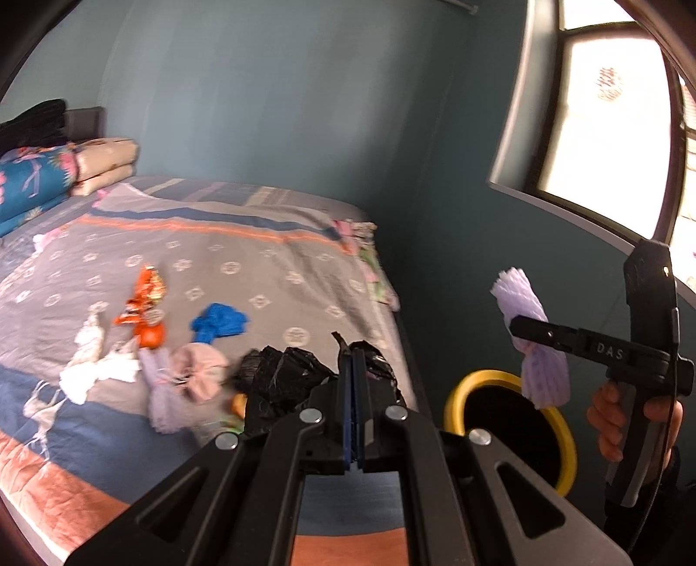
Operator: From where this photo was taken, how far away is the spot at 369,438 in centimeters? Roughly is fine.
Robot: 7cm
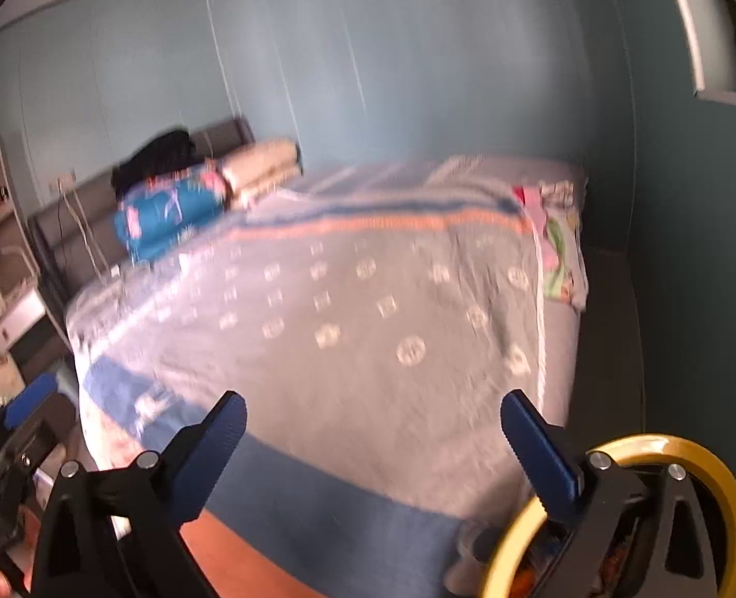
Operator: From where this photo was taken, how far away is the spot at 402,300 in centimeters? Roughly is fine.
Robot: 57cm
